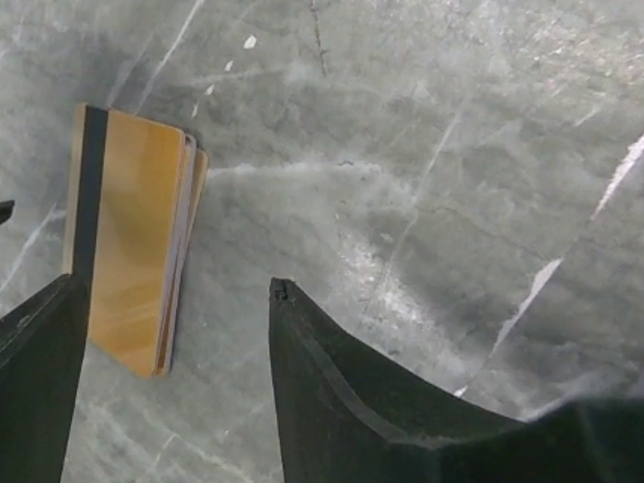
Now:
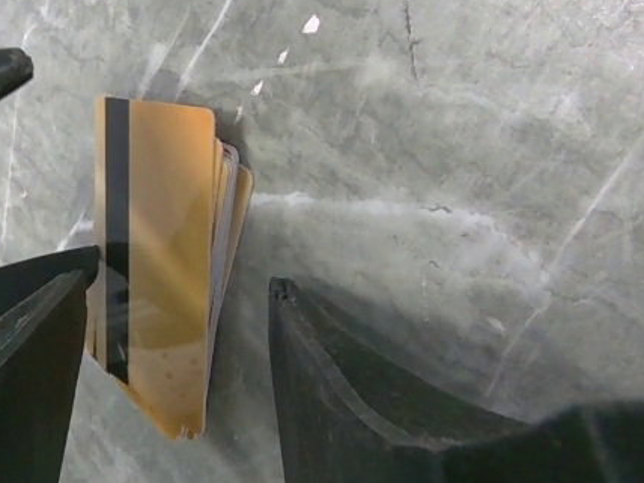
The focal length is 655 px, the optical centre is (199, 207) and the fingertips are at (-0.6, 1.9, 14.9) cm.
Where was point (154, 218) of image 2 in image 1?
[124, 206]
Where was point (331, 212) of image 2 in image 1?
[269, 176]
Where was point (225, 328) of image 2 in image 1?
[187, 278]
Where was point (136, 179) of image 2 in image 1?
[108, 176]
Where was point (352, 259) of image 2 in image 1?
[286, 207]
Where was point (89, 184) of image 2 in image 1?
[62, 180]
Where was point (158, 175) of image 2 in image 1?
[130, 172]
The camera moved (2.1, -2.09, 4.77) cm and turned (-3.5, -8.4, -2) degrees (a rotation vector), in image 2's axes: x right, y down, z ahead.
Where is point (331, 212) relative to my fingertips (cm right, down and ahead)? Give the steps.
In image 1: (269, 176)
Lens distortion: small
With the camera's turn undone = (269, 176) rotated by (3.5, 8.4, 2) degrees = (371, 139)
Disparity in y = 139 - 212 = -73 px
Pixels from centre = 139 - 207 = -68 px
Depth = (focal length · move down - pixels from centre · move ahead) / disparity = (655 · (-2.09) - (-68) · 4.77) / (-73) = (-1368.95 - (-324.36)) / (-73) = -1044.59 / (-73) = 14.3 cm
Right of the camera = (x - centre x) · depth / focal length = (331 - 199) · 14.3 / 655 = 2.9 cm
Down from the camera = (y - centre y) · depth / focal length = (212 - 207) · 14.3 / 655 = 0.1 cm
From the fingertips = (right, down, depth) - fingertips = (2.9, 0.1, 14.3) - (-0.6, 1.9, 14.9) = (3.5, -1.8, -0.6) cm
Between the fingers? maybe
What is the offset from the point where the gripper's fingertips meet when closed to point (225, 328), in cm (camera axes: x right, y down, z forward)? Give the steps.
In image 1: (187, 278)
Lens distortion: small
With the camera's turn undone = (187, 278) rotated by (3.5, 8.4, 2) degrees = (282, 239)
Disparity in y = 239 - 328 = -89 px
Pixels from centre = 239 - 207 = 32 px
Depth = (focal length · move down - pixels from centre · move ahead) / disparity = (655 · (-2.09) - 32 · 4.77) / (-89) = (-1368.95 - 152.64) / (-89) = -1521.59 / (-89) = 17.1 cm
Right of the camera = (x - centre x) · depth / focal length = (225 - 199) · 17.1 / 655 = 0.7 cm
Down from the camera = (y - centre y) · depth / focal length = (328 - 207) · 17.1 / 655 = 3.2 cm
From the fingertips = (right, down, depth) - fingertips = (0.7, 3.2, 17.1) - (-0.6, 1.9, 14.9) = (1.3, 1.3, 2.2) cm
Between the fingers? no
